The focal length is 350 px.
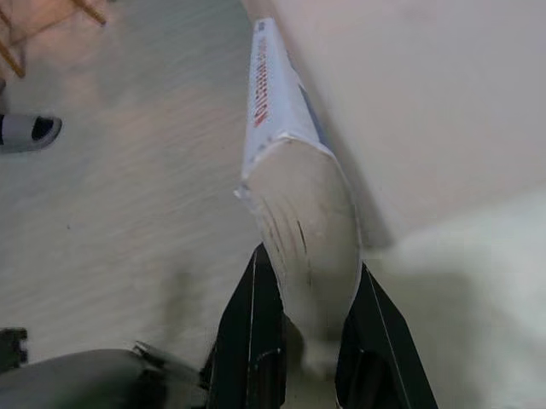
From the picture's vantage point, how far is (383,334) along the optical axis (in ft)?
0.216

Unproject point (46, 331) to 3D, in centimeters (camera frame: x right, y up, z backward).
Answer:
(-54.4, -31.9, -83.9)

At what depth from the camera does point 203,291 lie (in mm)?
793

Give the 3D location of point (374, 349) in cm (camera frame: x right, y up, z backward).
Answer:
(1.9, -2.8, -6.4)

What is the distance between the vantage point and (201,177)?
88.3 cm

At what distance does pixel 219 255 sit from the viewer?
81.2cm

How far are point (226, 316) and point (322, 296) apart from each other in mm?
19

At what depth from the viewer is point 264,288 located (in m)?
0.071

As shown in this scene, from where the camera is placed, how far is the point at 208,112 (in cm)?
94.5

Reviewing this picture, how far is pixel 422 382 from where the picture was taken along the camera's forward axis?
6.3cm

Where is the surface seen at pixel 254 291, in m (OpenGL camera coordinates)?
(-0.003, -0.019, -0.071)

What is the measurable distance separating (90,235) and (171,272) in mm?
259

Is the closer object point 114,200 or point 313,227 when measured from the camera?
point 313,227

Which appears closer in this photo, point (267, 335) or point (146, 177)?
point (267, 335)

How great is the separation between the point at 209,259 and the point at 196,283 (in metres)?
0.061

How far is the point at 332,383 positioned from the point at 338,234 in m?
0.033

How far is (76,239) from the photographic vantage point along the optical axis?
0.909 meters

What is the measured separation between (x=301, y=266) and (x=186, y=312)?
785 mm

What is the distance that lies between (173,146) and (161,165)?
6.2 cm

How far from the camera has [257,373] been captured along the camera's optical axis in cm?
6.1
